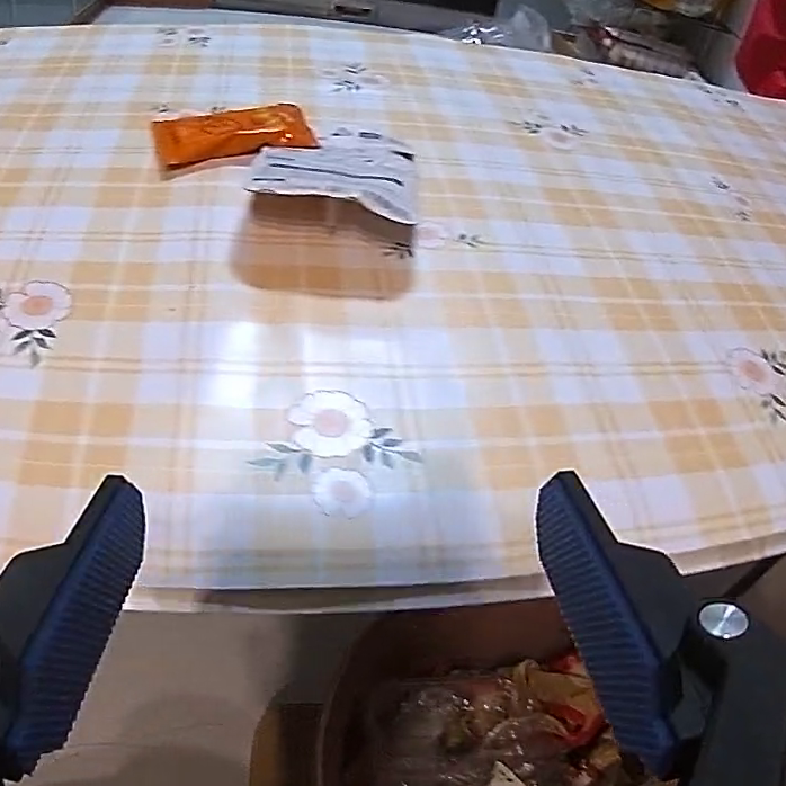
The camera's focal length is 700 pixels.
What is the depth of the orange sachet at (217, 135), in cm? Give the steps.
Physical size ≈ 11.3 cm
Endpoints: (155, 145), (306, 123)
Apparent size = √((306 - 155)² + (145 - 123)²) = 153 px
Distance from the camera = focal length × physical size / apparent size = 700 × 11.3 / 153 = 51.7 cm
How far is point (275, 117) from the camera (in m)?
0.51
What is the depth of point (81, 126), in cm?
50.2
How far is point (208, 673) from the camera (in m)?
0.67
